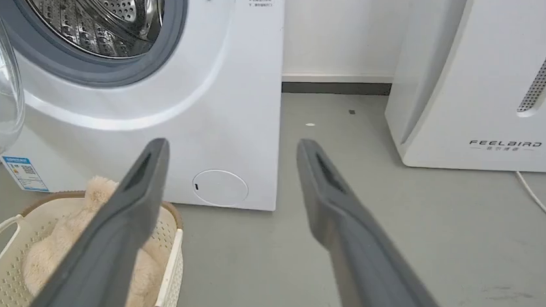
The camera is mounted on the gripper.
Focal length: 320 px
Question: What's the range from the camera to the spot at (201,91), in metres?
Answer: 0.495

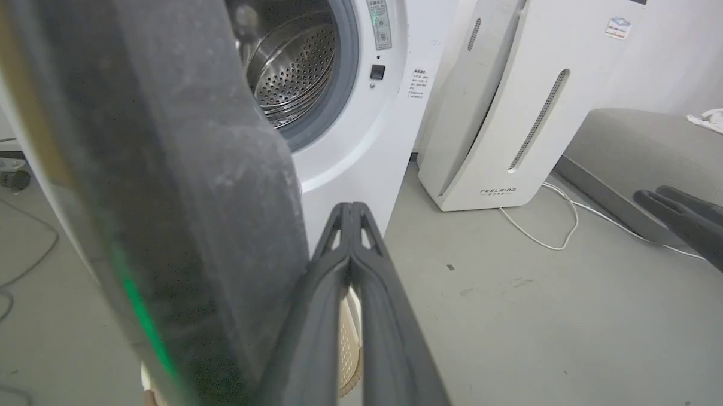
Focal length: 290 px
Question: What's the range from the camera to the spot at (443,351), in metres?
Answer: 0.629

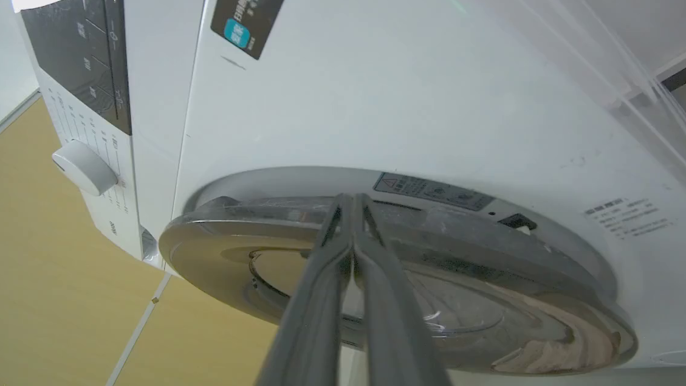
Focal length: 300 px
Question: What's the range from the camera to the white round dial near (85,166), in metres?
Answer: 0.299

